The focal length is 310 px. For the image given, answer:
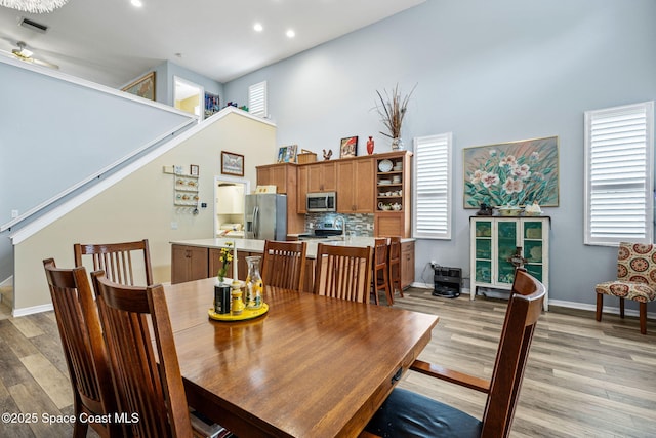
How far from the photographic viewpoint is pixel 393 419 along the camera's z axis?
1.14 meters

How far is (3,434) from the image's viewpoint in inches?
68.2

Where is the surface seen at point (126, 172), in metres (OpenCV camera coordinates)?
(-3.14, -0.72, 4.85)

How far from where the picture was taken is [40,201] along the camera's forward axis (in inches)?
197

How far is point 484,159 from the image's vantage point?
4.72m

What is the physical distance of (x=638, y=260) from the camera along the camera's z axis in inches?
137

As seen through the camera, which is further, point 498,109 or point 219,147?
point 219,147

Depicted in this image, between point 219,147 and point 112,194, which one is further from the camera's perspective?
point 219,147

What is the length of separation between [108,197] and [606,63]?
23.2 feet

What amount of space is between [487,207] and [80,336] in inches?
186

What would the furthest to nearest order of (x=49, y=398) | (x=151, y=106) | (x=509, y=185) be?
(x=151, y=106) → (x=509, y=185) → (x=49, y=398)

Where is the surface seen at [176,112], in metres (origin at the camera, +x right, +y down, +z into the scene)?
(-3.08, -2.17, 6.34)

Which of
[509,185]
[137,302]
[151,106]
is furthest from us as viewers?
[151,106]

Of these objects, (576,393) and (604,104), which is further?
(604,104)

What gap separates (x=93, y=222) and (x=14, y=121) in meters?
1.90

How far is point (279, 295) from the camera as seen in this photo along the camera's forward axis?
184 cm

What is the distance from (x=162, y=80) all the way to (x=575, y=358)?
903cm

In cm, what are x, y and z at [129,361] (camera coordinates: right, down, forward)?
(-53, 38, 84)

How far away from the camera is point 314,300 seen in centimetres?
176

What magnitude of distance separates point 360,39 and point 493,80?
275 cm

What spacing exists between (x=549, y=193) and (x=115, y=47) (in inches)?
346

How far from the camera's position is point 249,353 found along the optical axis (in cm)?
107

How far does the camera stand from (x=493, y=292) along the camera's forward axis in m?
4.63
